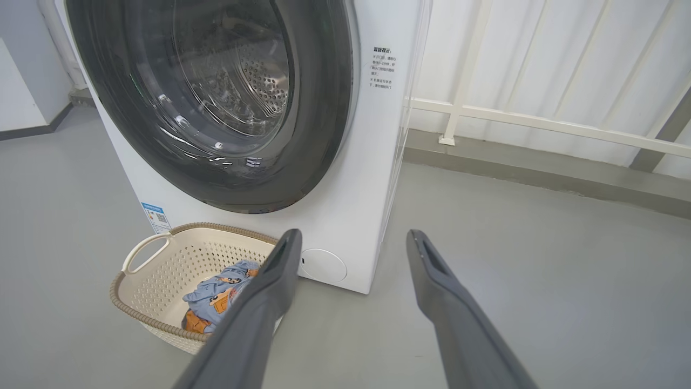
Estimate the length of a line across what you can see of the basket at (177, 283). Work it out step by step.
Actual size: about 22.7 cm
Endpoints: (145, 327), (221, 225)
Size in pixels = sqrt((221 - 145)^2 + (327 - 225)^2) = 127 px
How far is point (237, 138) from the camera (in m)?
0.500
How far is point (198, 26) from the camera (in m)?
0.419
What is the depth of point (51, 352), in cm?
45.5
